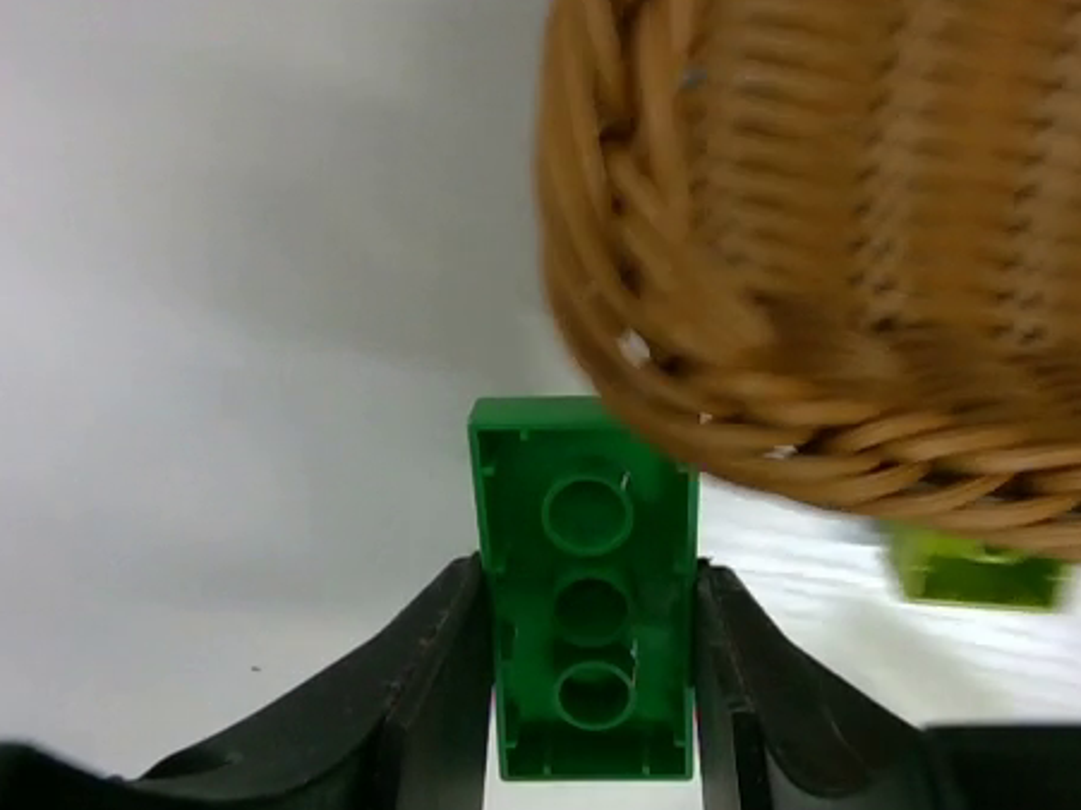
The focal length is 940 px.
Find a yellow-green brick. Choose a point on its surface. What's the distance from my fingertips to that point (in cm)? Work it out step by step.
Where the fingertips would meet: at (596, 580), depth ≈ 14.9 cm
Yellow-green brick: at (981, 573), depth ≈ 18.6 cm
Forward = object depth − fingertip depth = 18.6 − 14.9 = 3.7 cm
Right of the fingertips ≈ 7.4 cm
Down from the fingertips ≈ 0.3 cm
Total distance = √(forward² + right² + down²) = √(3.7² + 7.4² + 0.3²) = 8.3 cm
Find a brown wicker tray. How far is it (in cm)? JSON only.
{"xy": [991, 248], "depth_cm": 17.3}
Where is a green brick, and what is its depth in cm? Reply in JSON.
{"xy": [581, 518], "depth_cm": 13.4}
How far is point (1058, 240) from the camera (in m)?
0.173
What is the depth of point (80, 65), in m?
0.170
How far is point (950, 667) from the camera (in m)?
0.217
